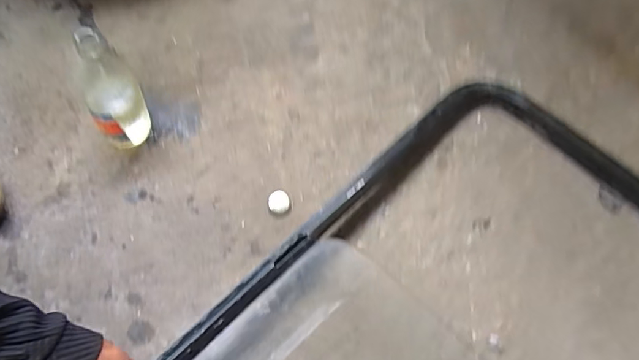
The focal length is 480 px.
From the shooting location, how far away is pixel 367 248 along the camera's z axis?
1.963ft

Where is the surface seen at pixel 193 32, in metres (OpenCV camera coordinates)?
(-0.189, -0.218, 0.716)

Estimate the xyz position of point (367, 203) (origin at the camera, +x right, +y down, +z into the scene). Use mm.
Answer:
(59, 32, 624)

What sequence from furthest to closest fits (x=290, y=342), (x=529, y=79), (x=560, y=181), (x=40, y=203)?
(x=529, y=79)
(x=560, y=181)
(x=40, y=203)
(x=290, y=342)

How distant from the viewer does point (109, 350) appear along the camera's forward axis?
41.5 centimetres

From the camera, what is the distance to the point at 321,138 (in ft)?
2.189

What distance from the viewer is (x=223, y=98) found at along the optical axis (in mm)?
678

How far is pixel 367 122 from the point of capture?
69.0 cm

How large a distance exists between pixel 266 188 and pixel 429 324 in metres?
0.255

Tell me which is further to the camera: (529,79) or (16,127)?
(529,79)

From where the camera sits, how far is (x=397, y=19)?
0.762 meters

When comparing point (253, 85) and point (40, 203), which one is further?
point (253, 85)

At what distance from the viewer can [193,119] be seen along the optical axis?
2.162ft

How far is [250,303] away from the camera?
502 millimetres

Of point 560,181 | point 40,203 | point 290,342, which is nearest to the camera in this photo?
point 290,342

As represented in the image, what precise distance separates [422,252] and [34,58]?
61.4 centimetres

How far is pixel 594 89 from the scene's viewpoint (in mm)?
761

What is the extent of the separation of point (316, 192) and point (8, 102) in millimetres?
449

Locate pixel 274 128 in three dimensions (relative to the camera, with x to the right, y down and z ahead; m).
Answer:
(-0.063, -0.069, 0.664)

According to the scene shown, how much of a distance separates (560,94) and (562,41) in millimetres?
96

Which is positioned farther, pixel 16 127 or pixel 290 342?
pixel 16 127

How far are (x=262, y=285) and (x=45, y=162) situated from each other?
0.351 meters

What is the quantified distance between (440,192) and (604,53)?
350mm
